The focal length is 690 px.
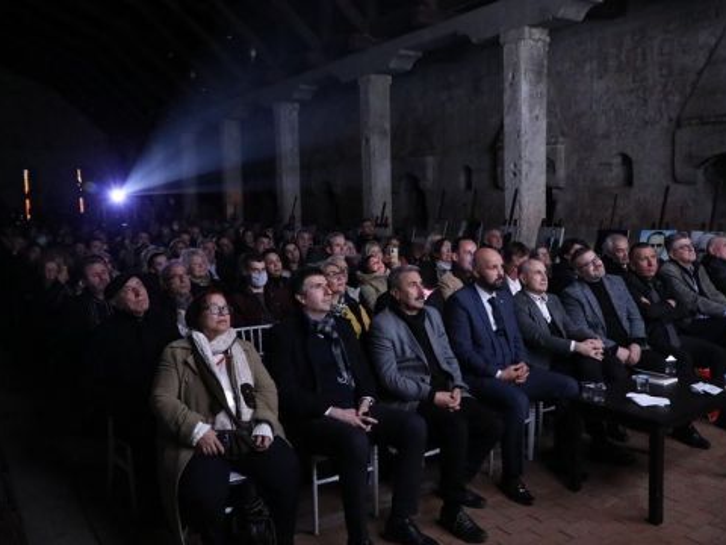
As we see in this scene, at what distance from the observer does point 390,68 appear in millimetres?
12107

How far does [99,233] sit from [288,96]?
531cm

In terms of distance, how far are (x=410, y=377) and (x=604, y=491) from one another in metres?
1.39

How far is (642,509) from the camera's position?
154 inches

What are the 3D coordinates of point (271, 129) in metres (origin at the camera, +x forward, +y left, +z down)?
(20.80, 2.72, -4.27)

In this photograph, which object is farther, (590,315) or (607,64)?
(607,64)

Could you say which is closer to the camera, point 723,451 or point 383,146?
point 723,451

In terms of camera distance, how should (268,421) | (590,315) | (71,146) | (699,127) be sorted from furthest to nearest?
(71,146) → (699,127) → (590,315) → (268,421)

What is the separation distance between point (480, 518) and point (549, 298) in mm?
1812

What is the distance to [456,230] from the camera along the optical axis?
13529mm

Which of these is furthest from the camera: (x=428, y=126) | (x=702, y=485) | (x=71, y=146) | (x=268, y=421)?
(x=71, y=146)

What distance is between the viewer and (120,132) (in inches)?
1115

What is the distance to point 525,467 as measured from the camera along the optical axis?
4.56 meters

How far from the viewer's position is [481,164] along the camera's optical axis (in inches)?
528

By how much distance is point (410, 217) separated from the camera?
15.9 meters

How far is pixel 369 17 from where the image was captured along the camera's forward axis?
1240 centimetres

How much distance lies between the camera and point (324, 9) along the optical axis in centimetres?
1364

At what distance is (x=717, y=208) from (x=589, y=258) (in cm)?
570

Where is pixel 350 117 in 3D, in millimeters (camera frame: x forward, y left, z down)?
(17278, 313, -3866)

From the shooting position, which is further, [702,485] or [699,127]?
[699,127]

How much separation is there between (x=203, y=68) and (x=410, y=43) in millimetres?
8738

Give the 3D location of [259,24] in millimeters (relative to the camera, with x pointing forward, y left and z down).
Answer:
(16208, 2401, -5753)

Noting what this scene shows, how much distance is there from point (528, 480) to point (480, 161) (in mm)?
9803
